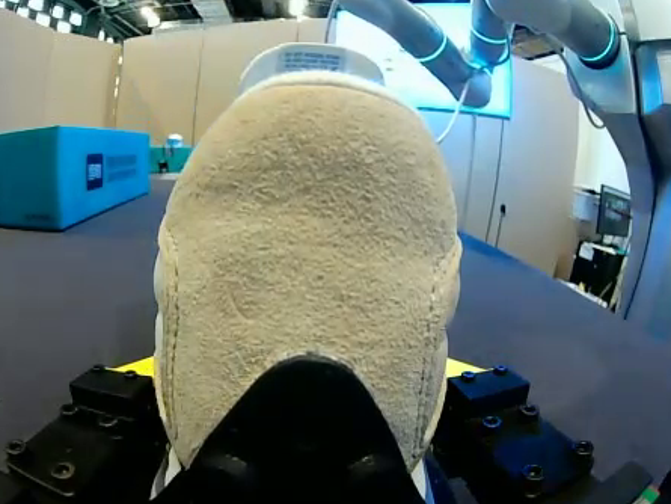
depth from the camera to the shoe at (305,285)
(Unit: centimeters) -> It's 6.7 cm away.
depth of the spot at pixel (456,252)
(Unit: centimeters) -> It's 7.9 cm away.
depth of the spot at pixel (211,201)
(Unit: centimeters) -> It's 6.7 cm away.
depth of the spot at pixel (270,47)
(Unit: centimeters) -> It's 194.9 cm away.
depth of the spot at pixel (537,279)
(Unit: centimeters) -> It's 34.0 cm away.
